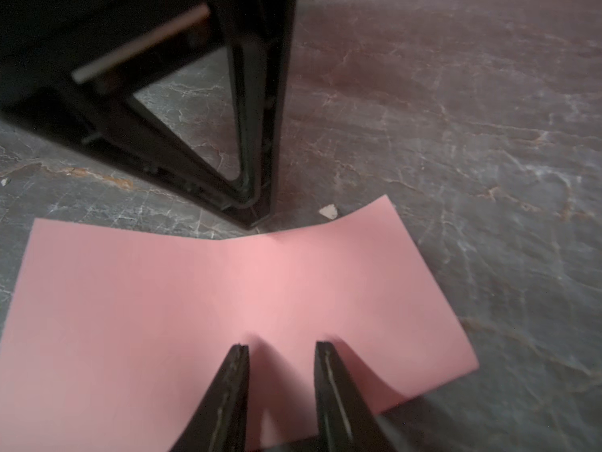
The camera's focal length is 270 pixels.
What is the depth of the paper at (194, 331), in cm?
10.8
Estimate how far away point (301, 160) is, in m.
0.156
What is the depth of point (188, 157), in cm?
8.9
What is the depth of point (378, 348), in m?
0.099
